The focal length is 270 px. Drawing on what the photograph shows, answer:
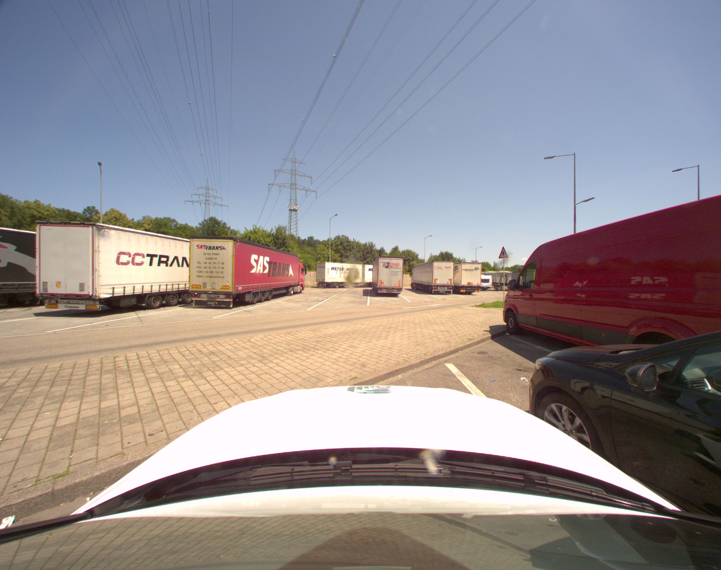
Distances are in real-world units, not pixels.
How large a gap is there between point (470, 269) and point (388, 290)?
1224 centimetres

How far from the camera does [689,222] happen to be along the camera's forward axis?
337cm

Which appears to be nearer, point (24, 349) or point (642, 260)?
point (642, 260)

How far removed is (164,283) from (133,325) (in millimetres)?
5746

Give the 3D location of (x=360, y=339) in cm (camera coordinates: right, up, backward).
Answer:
(-14, -138, -676)

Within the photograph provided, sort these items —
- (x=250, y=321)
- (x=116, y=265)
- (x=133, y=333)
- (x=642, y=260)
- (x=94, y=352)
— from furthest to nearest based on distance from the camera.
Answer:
(x=116, y=265) → (x=250, y=321) → (x=133, y=333) → (x=94, y=352) → (x=642, y=260)

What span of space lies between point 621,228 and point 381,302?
671 inches

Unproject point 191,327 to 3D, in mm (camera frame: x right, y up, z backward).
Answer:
(-6176, -1539, -9588)

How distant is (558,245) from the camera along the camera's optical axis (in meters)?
6.01

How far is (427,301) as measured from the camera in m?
23.2

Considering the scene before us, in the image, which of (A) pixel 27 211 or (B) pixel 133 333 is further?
(A) pixel 27 211

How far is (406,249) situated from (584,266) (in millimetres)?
69421

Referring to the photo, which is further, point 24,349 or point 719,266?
point 24,349

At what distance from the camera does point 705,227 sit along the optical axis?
3207 mm

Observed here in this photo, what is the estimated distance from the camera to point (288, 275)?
977 inches

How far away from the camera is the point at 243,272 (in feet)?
53.2

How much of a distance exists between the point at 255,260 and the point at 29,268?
36.5ft

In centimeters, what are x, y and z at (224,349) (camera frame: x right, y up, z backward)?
(-301, -138, -577)

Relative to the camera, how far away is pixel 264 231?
4575 centimetres

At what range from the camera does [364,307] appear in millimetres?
16950

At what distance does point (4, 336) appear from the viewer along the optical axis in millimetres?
8248

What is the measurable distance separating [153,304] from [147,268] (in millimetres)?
1962

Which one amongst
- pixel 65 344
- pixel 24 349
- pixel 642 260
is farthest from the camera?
pixel 65 344
